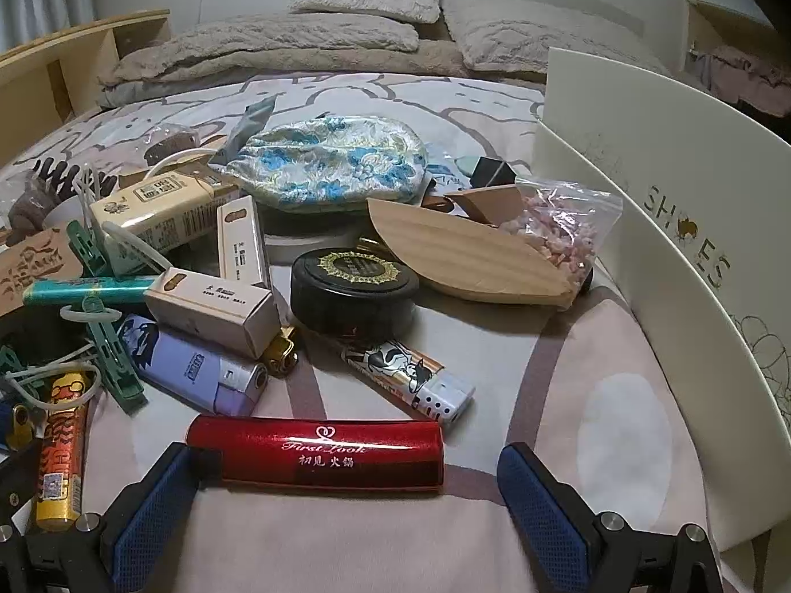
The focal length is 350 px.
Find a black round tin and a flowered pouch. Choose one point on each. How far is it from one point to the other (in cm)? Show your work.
Black round tin: pixel (354, 289), depth ~ 11.7 cm
Flowered pouch: pixel (335, 163), depth ~ 16.6 cm
Difference across the image ~ 7.6 cm
Depth difference = 16.6 - 11.7 = 4.9 cm
Total distance = sqrt(difference across the image**2 + depth difference**2) = sqrt(7.6**2 + 4.9**2) = 9.0 cm
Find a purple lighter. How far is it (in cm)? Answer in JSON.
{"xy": [198, 366], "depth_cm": 12.2}
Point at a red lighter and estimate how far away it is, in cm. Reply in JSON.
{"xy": [315, 452], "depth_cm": 9.9}
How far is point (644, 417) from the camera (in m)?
0.099
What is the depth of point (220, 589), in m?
0.078
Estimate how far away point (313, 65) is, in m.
0.592
